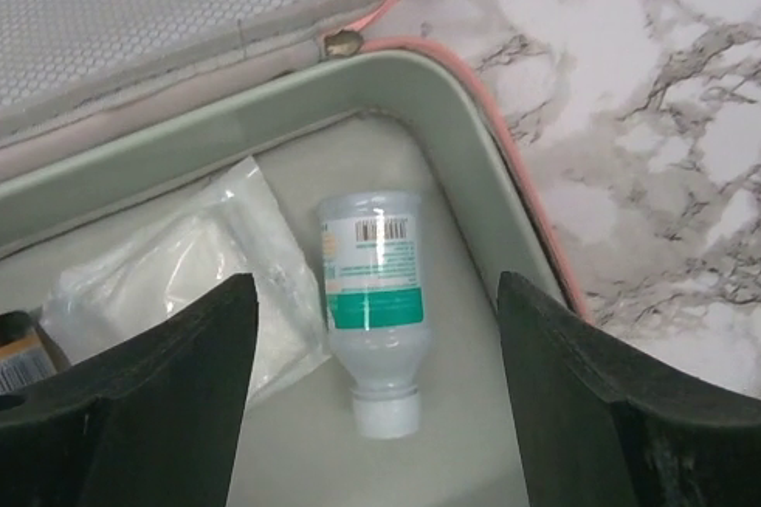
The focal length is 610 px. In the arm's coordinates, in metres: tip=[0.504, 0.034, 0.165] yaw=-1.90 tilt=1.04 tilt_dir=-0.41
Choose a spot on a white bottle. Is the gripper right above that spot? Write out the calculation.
White bottle: at (371, 247)
Going straight down, the gripper lands at: (353, 295)
Error right in the image ≈ 0.006 m
Error up in the image ≈ 0.019 m
Image right, in the arm's axes = (cos(yaw), sin(yaw)) = (cos(-1.90), sin(-1.90)) = (-0.323, -0.946)
Image up, in the arm's axes = (-sin(yaw), cos(yaw)) = (0.946, -0.323)
Move = error right × image right + error up × image up = 0.006 × (-0.323, -0.946) + 0.019 × (0.946, -0.323) = (0.016, -0.012) m
Goal = tip + move = (0.504, 0.034) + (0.016, -0.012) = (0.520, 0.022) m
Length of the move = √(0.016² + (-0.012)²) = 0.02000 m
Lined up (within 0.02 m)? 0.02000 ≥ 0.02, so no
